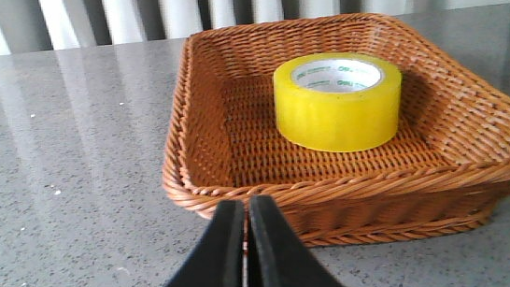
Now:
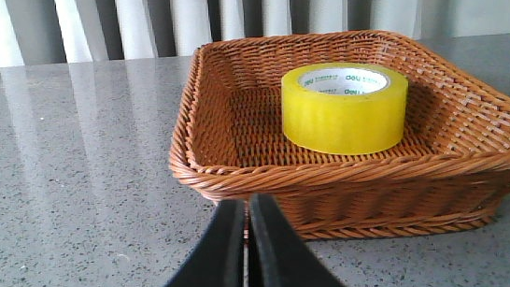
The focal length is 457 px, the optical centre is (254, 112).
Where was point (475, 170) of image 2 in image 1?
[473, 183]
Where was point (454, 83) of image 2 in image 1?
[448, 75]
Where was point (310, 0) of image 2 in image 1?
out of view
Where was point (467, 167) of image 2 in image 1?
[464, 180]
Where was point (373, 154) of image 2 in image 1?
[368, 151]
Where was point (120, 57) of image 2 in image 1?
[108, 42]
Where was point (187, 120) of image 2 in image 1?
[179, 129]
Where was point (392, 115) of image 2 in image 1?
[387, 111]
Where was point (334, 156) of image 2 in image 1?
[330, 154]
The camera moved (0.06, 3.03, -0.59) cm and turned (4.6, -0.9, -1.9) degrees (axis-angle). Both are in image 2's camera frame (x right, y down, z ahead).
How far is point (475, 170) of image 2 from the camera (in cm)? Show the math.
In image 1: (473, 183)
Lens distortion: small
Corrected for the turn = (473, 183) rotated by (-4.6, 0.9, 1.9) degrees = (482, 229)
Disparity in y = 229 - 170 = 59 px
Pixels from centre = 229 - 112 = 117 px
Depth = (focal length * move down - pixels from centre * move ahead) / disparity = (457 * 3.03 - 117 * (-0.59)) / 59 = (1384.71 - (-69.03)) / 59 = 1453.74 / 59 = 24.6 cm
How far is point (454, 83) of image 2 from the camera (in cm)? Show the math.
In image 1: (448, 75)
Lens distortion: small
Corrected for the turn = (448, 75) rotated by (-4.6, 0.9, 1.9) degrees = (457, 118)
Disparity in y = 118 - 83 = 35 px
Pixels from centre = 118 - 112 = 6 px
Depth = (focal length * move down - pixels from centre * move ahead) / disparity = (457 * 3.03 - 6 * (-0.59)) / 35 = (1384.71 - (-3.54)) / 35 = 1388.25 / 35 = 39.7 cm
